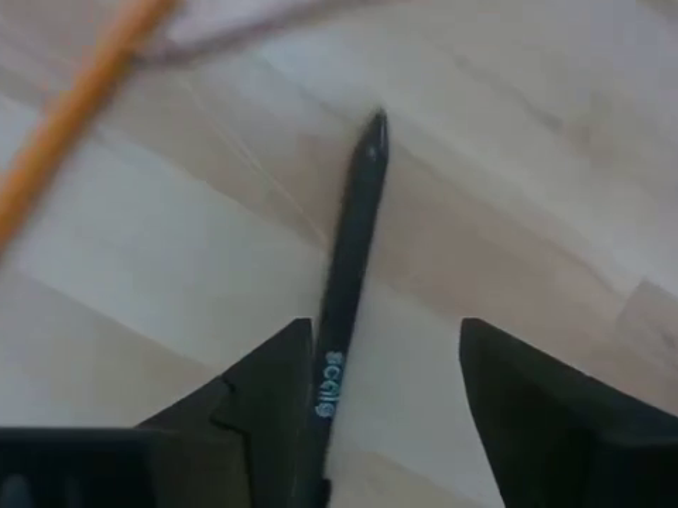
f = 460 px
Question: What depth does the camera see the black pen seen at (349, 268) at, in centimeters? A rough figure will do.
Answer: around 12 cm

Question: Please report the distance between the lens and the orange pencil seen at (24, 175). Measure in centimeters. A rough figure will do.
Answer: around 11 cm

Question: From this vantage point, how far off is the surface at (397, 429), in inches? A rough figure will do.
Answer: around 5 in

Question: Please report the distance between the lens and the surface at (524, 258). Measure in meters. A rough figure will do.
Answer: around 0.13 m

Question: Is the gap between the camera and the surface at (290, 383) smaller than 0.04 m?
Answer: no

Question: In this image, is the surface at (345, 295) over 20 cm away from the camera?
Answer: no

